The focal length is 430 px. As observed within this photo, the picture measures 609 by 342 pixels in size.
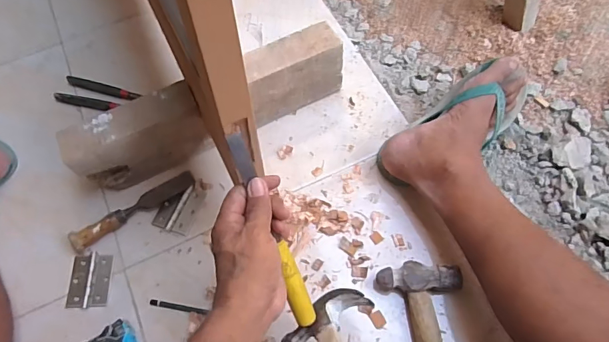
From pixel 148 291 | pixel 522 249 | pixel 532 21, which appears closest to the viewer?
pixel 522 249

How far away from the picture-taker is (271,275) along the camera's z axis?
392 millimetres

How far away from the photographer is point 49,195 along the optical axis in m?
0.678

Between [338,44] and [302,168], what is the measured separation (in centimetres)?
20.0

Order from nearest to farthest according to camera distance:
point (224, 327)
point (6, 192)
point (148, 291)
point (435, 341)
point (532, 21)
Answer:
1. point (224, 327)
2. point (435, 341)
3. point (148, 291)
4. point (6, 192)
5. point (532, 21)

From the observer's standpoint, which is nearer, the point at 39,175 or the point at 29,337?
the point at 29,337

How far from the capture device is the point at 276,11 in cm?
85.5

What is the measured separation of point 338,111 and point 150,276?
1.295 feet

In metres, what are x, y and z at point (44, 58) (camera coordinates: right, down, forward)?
(-0.494, -0.215, 0.825)

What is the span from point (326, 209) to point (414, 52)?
37.2 centimetres

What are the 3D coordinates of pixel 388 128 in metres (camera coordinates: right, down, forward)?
(0.139, -0.070, 0.720)

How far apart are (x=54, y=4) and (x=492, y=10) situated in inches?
34.44

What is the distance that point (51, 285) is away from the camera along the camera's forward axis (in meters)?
0.623

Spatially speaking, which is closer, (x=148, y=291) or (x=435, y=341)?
(x=435, y=341)

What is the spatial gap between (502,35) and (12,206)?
88.0 centimetres

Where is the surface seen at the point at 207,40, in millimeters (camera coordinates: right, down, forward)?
(-76, -102, 339)

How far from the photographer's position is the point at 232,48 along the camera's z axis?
352 millimetres

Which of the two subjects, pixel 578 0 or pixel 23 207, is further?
pixel 578 0

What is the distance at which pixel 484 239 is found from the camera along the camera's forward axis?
51.7cm

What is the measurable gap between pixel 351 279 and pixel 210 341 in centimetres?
28.7

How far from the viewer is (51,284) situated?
62.3 cm

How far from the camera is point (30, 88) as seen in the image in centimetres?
78.7

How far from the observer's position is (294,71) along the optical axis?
0.661 m
